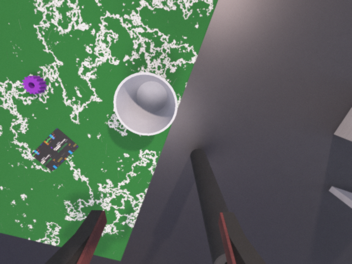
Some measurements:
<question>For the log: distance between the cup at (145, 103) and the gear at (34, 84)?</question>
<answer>19.8 cm</answer>
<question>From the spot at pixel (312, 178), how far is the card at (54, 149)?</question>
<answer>132.4 cm</answer>
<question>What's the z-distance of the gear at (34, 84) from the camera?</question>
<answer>32.7 cm</answer>
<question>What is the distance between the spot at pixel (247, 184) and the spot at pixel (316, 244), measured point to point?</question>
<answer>72.9 cm</answer>
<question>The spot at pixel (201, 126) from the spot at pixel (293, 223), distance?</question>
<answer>93.5 cm</answer>
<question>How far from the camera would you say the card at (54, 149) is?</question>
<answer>37.0 cm</answer>
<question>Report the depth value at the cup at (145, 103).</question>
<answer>34.1 cm</answer>
